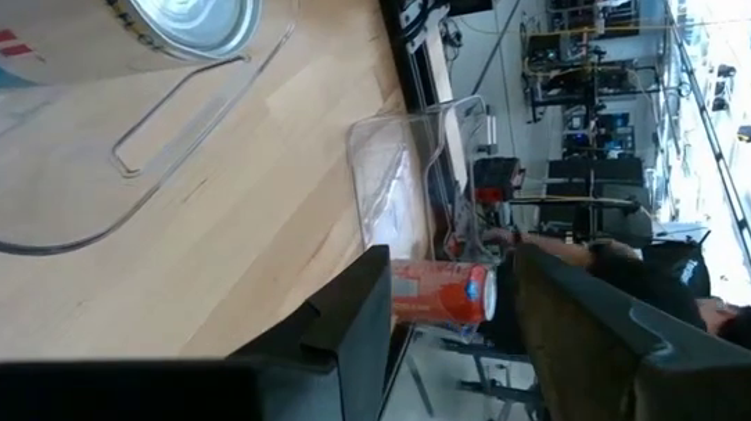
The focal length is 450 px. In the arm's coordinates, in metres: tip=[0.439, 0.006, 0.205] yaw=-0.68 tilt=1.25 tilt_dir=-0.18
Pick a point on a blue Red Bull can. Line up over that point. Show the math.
Blue Red Bull can: pixel (83, 13)
Where the gripper would land: left of the image
Offset right in the image ~ -0.034 m (measured in the arm's xy plane; from this camera angle, the point appears right of the landing spot)
Offset up in the image ~ 0.065 m
Image right, in the arm's axes = (cos(yaw), sin(yaw)) = (cos(-0.68), sin(-0.68)) = (0.778, -0.629)
Image up, in the arm's axes = (-sin(yaw), cos(yaw)) = (0.629, 0.778)
Move = offset right * image right + offset up * image up = -0.034 * (0.778, -0.629) + 0.065 * (0.629, 0.778) = (0.014, 0.072) m
New position = tip + move = (0.439, 0.006) + (0.014, 0.072) = (0.453, 0.078) m
Length of the move = sqrt(0.014**2 + 0.072**2) = 0.073 m
Lined up before moving (within 0.02 m)? 0.073 >= 0.02, so no
